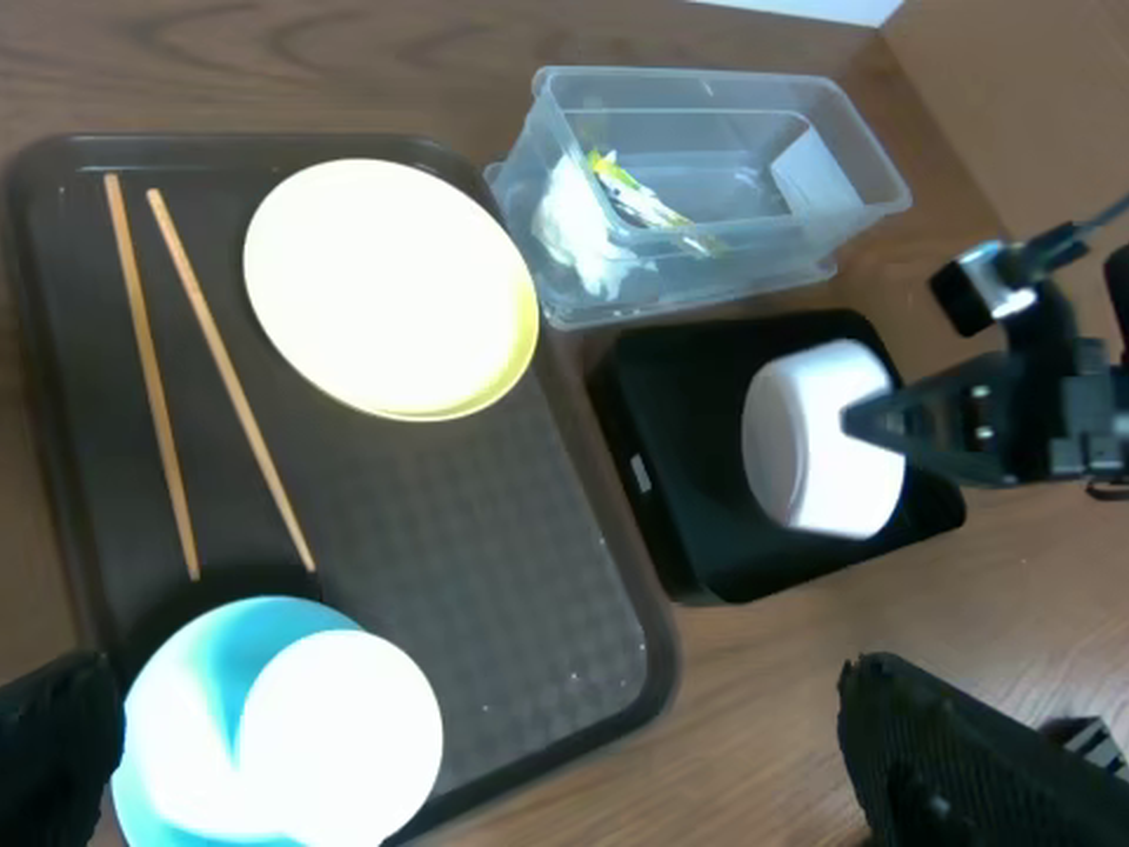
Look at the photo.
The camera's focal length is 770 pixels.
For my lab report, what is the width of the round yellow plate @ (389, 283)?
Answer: Close to 19 cm.
